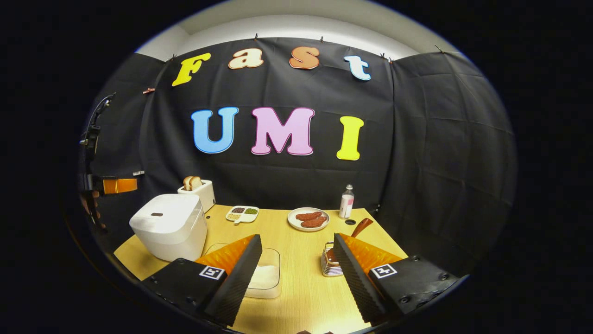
Between pixel (314, 162) and pixel (216, 255), the one that comes first in depth is pixel (216, 255).
Measured from the camera, pixel (291, 152) is 84.6 cm away.
Given pixel (348, 115) and pixel (242, 229), the farther one from the lens is pixel (348, 115).
In the depth comparison of pixel (181, 222) and pixel (387, 202), the closer one is pixel (181, 222).
The Euclidean distance from pixel (387, 202) to pixel (216, 255) measures 117.0 cm.
The direct distance between pixel (242, 229) and pixel (181, 222) works out to 32.5 cm.
